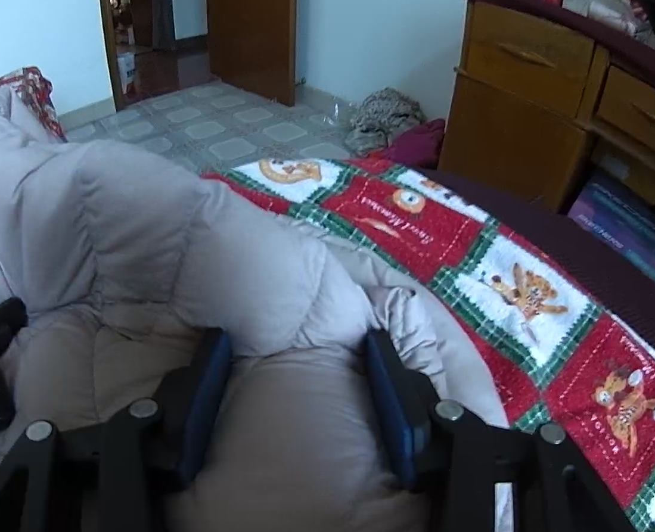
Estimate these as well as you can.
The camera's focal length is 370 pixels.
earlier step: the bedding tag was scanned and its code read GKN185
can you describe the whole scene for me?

it's a bedroom seen from above a bed, with a puffy greyish comforter bunched up in front of a black and blue gripper and a red, green and white patchwork quilt with teddy bears beside it. behind the bed there's a patterned tile floor with some crumpled cloth on it and an open wooden door. a wooden piece of furniture with drawers stands on the right.

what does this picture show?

a two-jawed gripper over a bed with a rumpled puffy comforter and a colourful teddy bear quilt, in a room with wooden furniture and a tiled floor.

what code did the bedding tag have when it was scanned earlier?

it was GKN185

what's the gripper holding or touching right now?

its open jaws are pressed up against a puffy light grey-beige comforter, with some of the fabric bunched between them.

Please compute the straight-line distance between the bed cover located at (574, 319) and pixel (153, 103). A rough figure will do. Tell me briefly.

Best guess: 243 centimeters.

